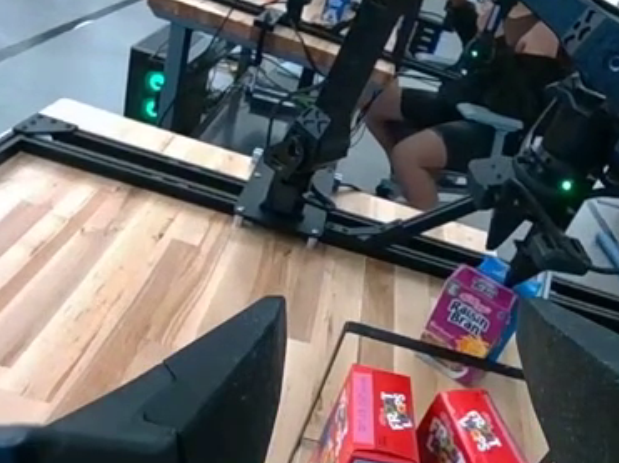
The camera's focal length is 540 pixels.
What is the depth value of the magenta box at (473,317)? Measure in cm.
approximately 59.4 centimetres
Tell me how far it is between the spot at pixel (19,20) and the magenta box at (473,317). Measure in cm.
approximately 372.7 centimetres
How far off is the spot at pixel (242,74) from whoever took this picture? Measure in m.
approximately 2.833 metres
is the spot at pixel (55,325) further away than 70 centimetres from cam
no
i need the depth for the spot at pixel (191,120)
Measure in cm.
approximately 223.3 centimetres
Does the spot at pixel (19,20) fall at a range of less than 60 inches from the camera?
no
